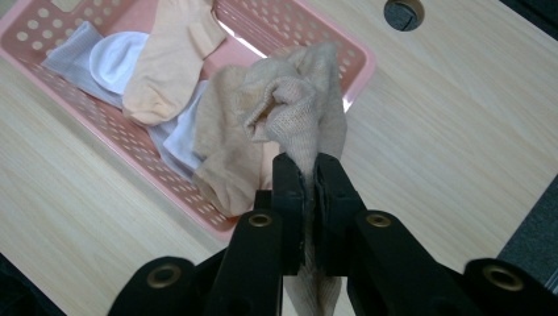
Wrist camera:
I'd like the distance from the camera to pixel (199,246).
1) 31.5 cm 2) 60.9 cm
1
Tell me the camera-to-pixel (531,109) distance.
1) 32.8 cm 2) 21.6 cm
1
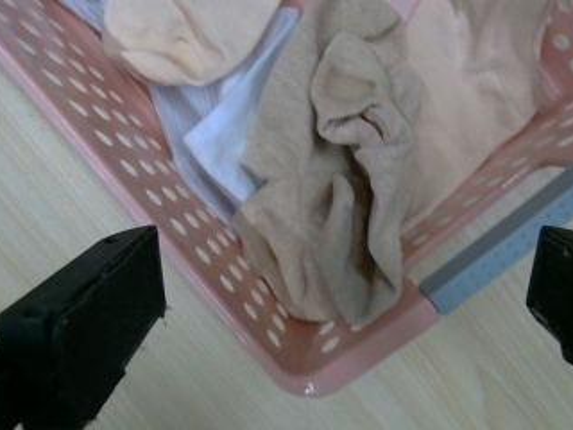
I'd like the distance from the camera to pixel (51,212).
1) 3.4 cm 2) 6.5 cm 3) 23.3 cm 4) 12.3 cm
3
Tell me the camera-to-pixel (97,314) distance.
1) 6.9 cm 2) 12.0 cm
1
